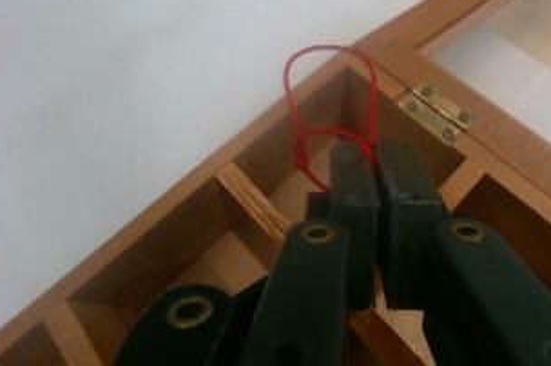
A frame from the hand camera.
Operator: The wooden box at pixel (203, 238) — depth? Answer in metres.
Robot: 0.156 metres
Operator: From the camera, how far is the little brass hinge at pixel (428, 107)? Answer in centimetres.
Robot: 14.0 centimetres
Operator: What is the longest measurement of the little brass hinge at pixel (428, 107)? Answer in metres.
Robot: 0.024 metres
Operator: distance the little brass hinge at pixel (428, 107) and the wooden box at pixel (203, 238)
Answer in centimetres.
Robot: 10.0 centimetres
